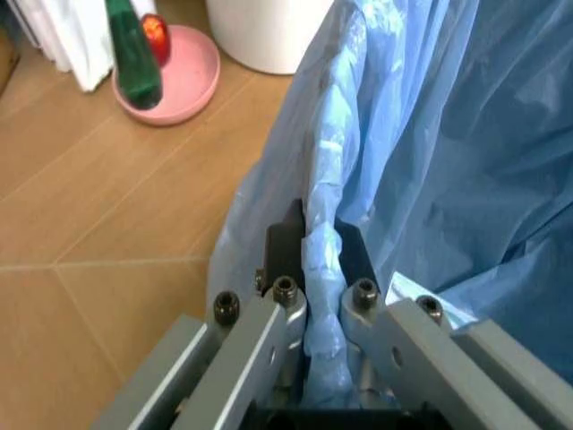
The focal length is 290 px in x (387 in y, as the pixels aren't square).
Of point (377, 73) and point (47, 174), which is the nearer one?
point (377, 73)

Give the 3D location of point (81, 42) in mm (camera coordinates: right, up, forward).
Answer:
(-378, 241, 532)

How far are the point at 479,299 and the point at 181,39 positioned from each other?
0.660m

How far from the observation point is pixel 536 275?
0.209 metres

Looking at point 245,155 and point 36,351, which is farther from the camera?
point 245,155

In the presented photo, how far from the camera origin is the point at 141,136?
0.556 meters

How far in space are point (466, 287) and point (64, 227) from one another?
56.8cm

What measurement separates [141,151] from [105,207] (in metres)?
0.101

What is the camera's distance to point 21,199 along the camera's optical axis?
0.493 m

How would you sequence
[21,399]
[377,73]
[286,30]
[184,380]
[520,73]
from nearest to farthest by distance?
[184,380] < [377,73] < [520,73] < [21,399] < [286,30]

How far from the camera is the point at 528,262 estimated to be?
210mm

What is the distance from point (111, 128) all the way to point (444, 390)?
25.24 inches

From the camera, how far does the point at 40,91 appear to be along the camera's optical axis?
1.918ft

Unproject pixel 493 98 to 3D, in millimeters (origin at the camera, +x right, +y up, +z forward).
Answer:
(135, 57, 187)

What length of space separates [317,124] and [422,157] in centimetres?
12.9

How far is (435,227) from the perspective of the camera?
0.783 ft

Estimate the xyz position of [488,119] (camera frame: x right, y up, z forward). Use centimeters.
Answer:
(13.6, 4.9, 19.4)

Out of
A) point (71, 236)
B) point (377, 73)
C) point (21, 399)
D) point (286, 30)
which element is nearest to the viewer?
point (377, 73)

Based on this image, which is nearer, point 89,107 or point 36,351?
point 36,351

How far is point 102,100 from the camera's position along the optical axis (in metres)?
0.586

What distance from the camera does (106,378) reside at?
15.65 inches

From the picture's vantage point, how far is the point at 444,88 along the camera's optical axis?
0.181 m

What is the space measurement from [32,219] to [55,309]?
137mm
